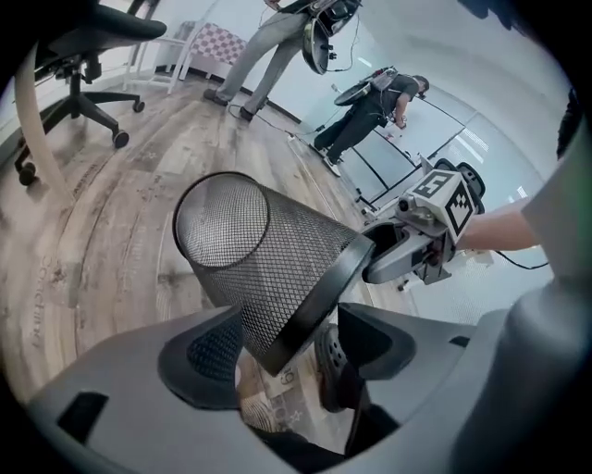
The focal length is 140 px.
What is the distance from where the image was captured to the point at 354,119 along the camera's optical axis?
1223mm

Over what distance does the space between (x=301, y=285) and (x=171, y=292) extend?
0.313 metres

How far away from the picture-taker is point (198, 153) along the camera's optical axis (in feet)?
1.548

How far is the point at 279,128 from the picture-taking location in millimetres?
1417

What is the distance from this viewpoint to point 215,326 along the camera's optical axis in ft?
0.185

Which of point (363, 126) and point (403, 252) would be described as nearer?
point (403, 252)

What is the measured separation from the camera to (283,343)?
7.0cm

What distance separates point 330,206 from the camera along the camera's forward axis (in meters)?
0.979

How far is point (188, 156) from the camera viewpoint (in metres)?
0.429

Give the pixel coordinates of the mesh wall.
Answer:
(269, 260)

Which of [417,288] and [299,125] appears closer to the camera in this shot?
[417,288]

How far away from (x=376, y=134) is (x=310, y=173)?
1.575 m

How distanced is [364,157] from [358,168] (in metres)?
0.335

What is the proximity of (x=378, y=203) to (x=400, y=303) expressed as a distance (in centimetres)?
119.7

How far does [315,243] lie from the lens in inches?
3.94

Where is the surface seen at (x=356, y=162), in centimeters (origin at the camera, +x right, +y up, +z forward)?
(111.7, 131.7, 213.4)

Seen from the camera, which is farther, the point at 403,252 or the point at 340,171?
the point at 340,171

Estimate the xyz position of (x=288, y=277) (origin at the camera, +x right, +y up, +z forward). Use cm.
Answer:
(-0.3, -2.6, 9.1)
